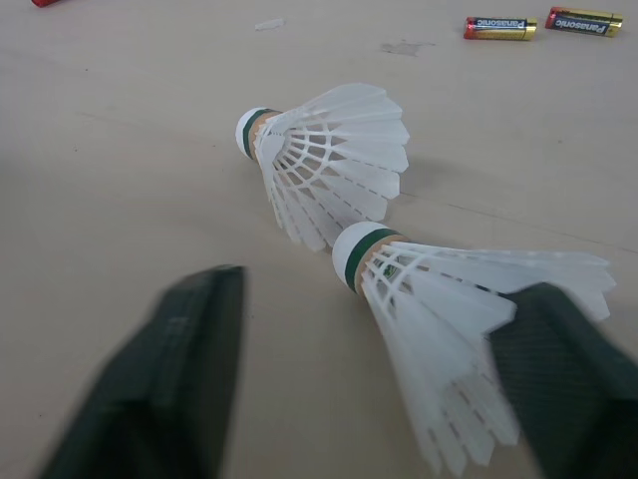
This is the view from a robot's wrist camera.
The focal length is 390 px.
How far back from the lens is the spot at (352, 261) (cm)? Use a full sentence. The camera is separated from the spot at (352, 261) by 12.1 cm.
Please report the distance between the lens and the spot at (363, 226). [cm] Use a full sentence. The scene depth at the spot at (363, 226) is 12.7 cm.
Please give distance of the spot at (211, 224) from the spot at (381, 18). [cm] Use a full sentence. From the spot at (211, 224) to the spot at (381, 18) it is 21.3 cm.
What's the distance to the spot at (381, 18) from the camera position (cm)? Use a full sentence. The scene depth at the spot at (381, 18) is 27.7 cm.
